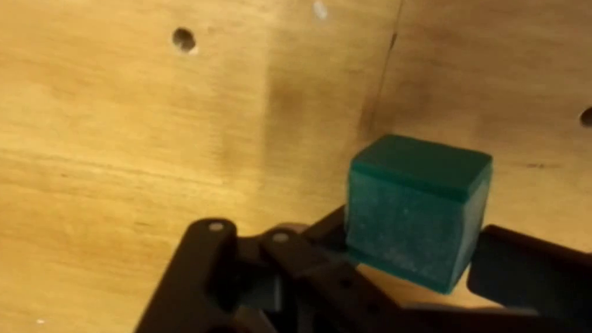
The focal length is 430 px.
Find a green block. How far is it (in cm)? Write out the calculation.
Pixel: (418, 181)
Edges: (347, 199), (481, 226)
Size in pixels = √((481 − 347)² + (226 − 199)²) = 137 px
Physical size ≈ 4.2 cm
Distance = focal length × physical size ÷ size in pixels = 430 × 4.2 ÷ 137 = 13.2 cm
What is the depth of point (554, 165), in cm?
17.7
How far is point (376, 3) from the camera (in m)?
0.151
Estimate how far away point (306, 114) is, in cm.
17.6
